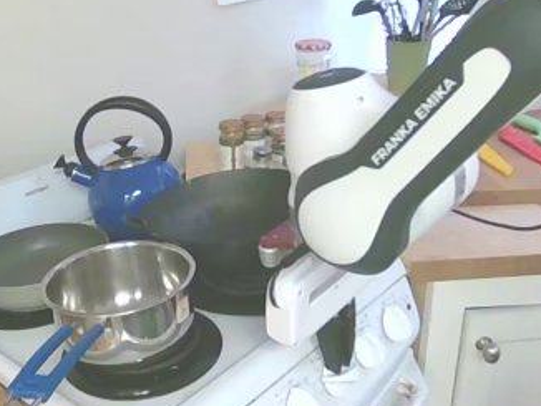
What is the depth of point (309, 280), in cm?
63.6
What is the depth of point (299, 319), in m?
0.640
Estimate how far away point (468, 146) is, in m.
0.425
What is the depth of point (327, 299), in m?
0.670
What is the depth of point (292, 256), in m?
0.635
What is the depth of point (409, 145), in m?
0.448
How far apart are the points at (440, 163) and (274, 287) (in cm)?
23.3
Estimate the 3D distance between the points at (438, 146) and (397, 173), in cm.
3.6
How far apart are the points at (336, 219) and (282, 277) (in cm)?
14.7
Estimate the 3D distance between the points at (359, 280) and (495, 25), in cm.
37.2
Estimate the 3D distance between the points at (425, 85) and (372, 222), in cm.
10.9
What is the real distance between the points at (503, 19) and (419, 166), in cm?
10.8
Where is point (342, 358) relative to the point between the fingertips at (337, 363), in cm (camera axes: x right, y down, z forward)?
0.1, -1.0, -1.8
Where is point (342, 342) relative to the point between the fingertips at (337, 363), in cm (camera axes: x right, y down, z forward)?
-0.1, -3.1, -2.7
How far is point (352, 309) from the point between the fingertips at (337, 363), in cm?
7.5
